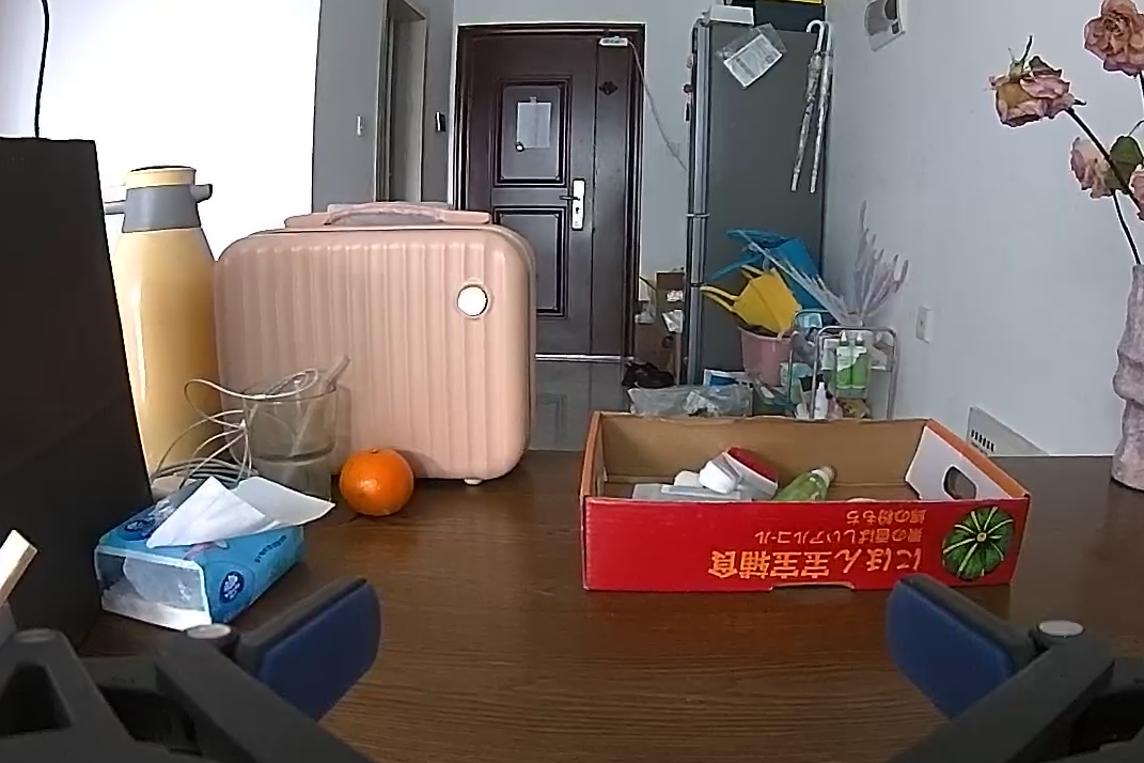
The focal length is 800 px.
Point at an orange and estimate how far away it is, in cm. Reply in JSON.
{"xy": [377, 482], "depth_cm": 63.6}
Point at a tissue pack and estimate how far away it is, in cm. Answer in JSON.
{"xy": [199, 557], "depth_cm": 43.4}
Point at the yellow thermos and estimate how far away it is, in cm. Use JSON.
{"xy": [161, 316], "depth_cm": 68.1}
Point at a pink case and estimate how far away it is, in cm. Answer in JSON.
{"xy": [375, 348], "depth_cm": 68.7}
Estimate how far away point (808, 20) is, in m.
3.074
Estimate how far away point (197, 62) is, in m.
2.560
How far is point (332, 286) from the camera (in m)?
0.670
